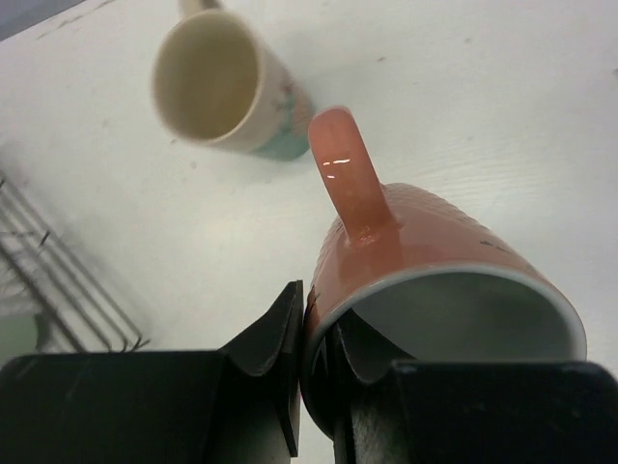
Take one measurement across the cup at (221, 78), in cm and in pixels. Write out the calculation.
Actual size ≈ 13.6 cm
Edge pixels: (157, 59), (312, 107)
Size in pixels = √((312 − 157)² + (107 − 59)²) = 162 px
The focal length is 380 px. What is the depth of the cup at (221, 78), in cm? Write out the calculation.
Distance = focal length × actual size ÷ size in pixels = 380 × 13.6 ÷ 162 = 31.9 cm
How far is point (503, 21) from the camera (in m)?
0.32
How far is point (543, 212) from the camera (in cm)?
31.6
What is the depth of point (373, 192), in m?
0.12
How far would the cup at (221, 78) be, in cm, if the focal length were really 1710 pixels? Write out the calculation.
Distance = focal length × actual size ÷ size in pixels = 1710 × 13.6 ÷ 162 = 143.6 cm
